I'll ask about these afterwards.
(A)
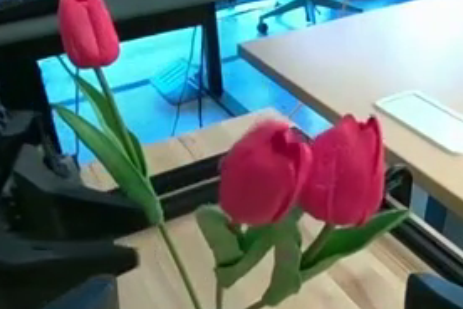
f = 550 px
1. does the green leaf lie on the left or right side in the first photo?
Right
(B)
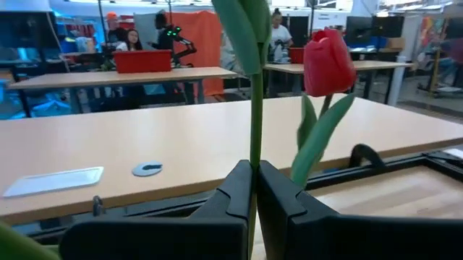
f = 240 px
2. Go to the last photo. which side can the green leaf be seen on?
Right
